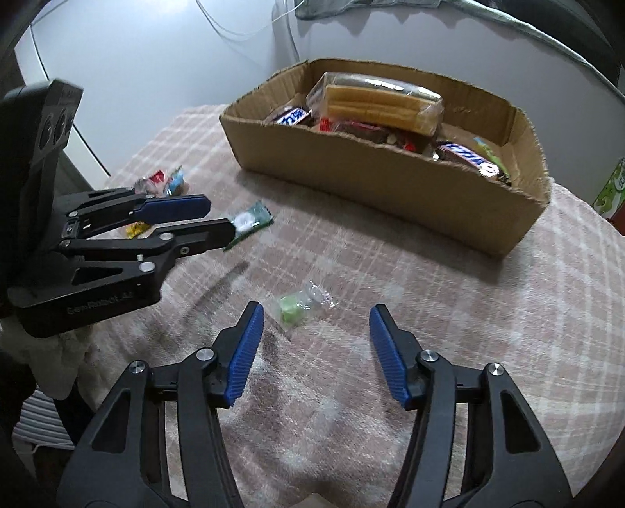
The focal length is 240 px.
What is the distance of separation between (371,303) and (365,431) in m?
0.076

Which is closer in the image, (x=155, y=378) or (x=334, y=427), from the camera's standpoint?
(x=155, y=378)

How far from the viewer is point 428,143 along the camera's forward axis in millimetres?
176

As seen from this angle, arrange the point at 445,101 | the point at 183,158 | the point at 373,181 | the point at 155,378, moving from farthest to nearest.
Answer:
1. the point at 183,158
2. the point at 445,101
3. the point at 373,181
4. the point at 155,378

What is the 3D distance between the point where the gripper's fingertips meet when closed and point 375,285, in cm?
4.2

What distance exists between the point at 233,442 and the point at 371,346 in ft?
0.330

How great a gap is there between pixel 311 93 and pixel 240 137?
0.262ft

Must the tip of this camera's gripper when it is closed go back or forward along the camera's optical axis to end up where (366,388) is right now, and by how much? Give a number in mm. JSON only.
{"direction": "back", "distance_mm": 18}

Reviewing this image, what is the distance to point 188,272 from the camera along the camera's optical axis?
0.546 feet

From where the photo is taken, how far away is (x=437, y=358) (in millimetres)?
69

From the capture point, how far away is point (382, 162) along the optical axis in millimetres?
127

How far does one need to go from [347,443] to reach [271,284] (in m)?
0.108

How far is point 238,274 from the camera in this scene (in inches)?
6.35

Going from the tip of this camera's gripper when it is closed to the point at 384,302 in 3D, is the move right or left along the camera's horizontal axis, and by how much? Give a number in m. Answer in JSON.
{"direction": "right", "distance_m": 0.041}

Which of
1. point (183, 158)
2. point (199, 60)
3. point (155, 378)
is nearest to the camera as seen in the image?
point (155, 378)

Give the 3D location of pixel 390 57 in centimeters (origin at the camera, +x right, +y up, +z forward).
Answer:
(19.8, 49.3, 45.8)

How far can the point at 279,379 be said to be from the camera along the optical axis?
4.70 inches

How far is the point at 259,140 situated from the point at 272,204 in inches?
2.10

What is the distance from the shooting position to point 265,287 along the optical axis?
0.503 feet

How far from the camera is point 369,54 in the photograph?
477 mm

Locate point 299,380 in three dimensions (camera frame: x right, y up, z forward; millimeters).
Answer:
(-8, -73, 118)

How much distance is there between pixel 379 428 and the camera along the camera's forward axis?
9.7 cm

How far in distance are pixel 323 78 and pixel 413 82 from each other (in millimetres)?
106

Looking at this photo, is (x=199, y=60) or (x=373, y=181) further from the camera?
(x=199, y=60)

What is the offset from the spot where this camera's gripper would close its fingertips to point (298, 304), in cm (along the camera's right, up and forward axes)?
(-1.1, 0.2, 1.5)

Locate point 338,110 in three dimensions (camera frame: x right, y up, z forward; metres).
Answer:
(0.021, 0.116, 0.181)

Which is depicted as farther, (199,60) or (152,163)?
(199,60)
